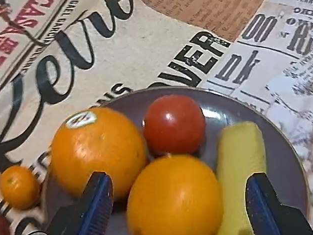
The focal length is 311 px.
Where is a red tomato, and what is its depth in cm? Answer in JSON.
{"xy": [174, 125], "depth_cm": 22.4}
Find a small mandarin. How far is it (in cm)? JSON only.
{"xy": [19, 186], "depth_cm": 20.7}
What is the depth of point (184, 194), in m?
0.17
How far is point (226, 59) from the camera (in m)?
0.34
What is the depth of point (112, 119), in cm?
20.4
